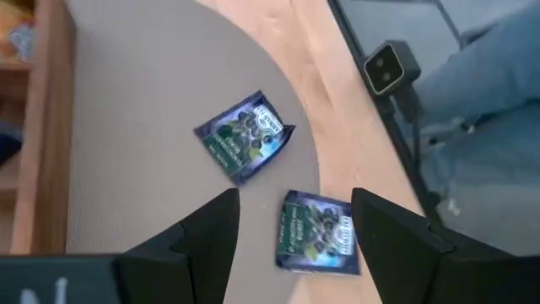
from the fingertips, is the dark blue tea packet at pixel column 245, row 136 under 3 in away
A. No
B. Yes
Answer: A
